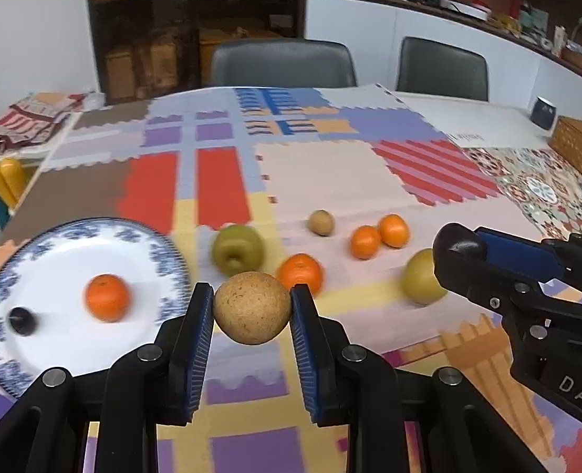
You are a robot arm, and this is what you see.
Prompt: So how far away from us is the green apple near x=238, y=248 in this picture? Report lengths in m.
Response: 0.265

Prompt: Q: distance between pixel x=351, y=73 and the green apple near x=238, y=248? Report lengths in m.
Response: 0.677

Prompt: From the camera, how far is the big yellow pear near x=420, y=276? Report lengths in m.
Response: 0.264

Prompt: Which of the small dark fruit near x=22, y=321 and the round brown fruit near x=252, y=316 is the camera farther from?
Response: small dark fruit

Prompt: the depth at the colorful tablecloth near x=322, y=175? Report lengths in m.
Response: 0.425

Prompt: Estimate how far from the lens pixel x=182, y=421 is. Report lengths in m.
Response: 0.064

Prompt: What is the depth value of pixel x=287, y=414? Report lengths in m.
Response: 0.206

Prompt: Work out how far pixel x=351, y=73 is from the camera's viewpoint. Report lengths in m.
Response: 0.750

